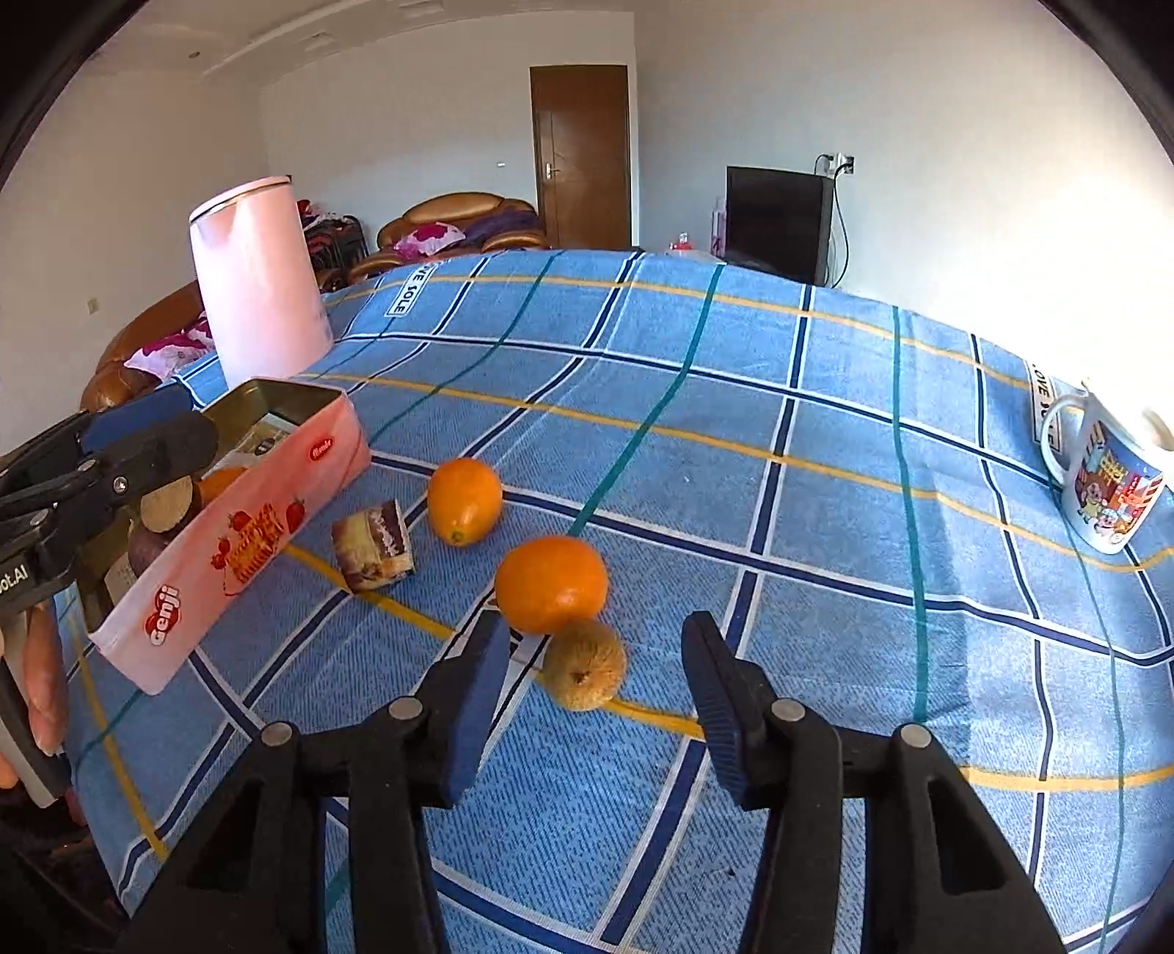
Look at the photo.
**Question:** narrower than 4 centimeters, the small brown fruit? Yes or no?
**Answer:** Yes.

